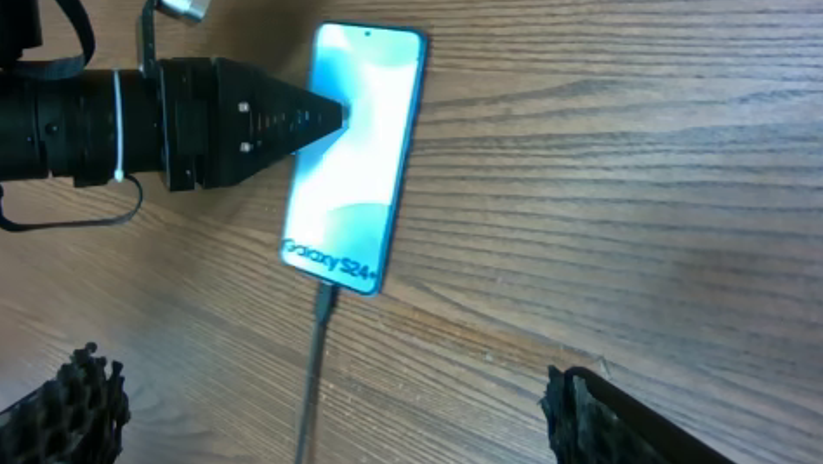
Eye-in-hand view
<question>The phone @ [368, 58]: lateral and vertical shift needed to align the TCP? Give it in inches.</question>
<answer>0.5 to the right, then 0.1 up</answer>
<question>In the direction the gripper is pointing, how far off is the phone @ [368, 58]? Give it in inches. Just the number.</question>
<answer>10.5</answer>
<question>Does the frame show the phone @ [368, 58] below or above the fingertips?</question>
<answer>above</answer>
